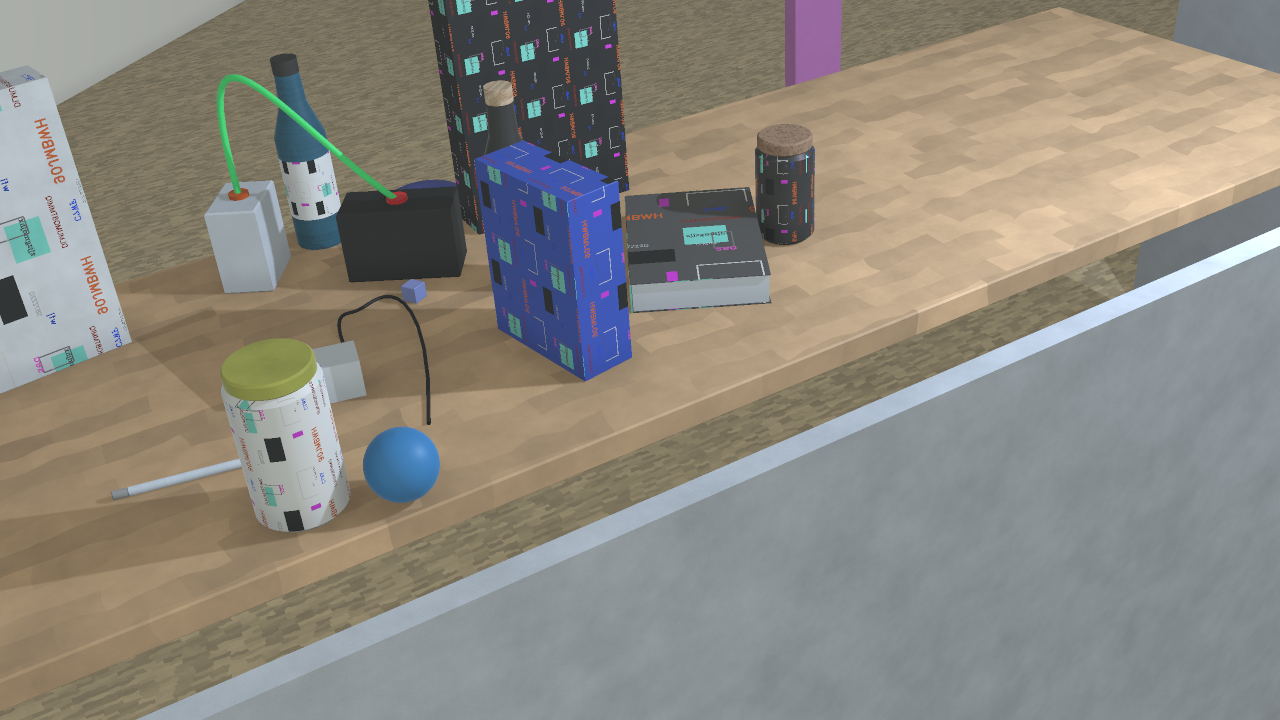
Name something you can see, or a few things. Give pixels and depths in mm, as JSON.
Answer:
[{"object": "block", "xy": [341, 371], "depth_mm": 1277}, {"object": "ball", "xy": [401, 464], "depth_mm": 1107}]

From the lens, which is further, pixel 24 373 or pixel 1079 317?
pixel 24 373

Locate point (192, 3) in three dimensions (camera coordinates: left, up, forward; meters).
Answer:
(1.594, 1.270, 4.631)

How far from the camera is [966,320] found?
264.0cm

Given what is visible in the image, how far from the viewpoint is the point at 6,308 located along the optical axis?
1.316 metres

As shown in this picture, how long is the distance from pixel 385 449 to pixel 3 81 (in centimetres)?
54.6

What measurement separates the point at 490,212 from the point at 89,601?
517 millimetres

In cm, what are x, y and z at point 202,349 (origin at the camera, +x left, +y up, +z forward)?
(47.0, 1.1, 139.7)

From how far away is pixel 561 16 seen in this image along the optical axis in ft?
4.955

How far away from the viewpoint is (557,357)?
1.318m

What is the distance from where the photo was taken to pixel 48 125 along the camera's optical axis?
1.276 meters

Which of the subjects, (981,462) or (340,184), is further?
(340,184)

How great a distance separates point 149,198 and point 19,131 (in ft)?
7.457

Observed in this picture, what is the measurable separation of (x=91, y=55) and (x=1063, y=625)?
3935mm

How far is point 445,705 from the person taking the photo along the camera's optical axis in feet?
2.495

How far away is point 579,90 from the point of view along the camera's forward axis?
1.566 m

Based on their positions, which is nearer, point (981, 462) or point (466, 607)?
point (466, 607)

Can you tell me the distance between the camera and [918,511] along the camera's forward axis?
36.33 inches
